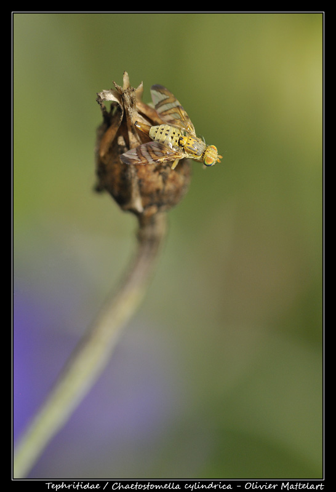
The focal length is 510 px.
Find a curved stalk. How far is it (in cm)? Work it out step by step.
Location: (93, 348)
Endpoints: (17, 477), (165, 215)
Size in the image = sqrt((165 - 17)^2 + (477 - 215)^2) = 301 px
True size: about 2.1 cm
Depth = focal length * true size / size in the image = 510 * 2.1 / 301 = 3.6 cm
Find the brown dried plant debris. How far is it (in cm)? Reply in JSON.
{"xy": [125, 137], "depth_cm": 3.0}
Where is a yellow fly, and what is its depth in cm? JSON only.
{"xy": [170, 136], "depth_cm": 3.2}
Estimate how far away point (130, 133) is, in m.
0.030
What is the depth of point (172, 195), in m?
0.033
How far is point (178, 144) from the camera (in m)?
0.033
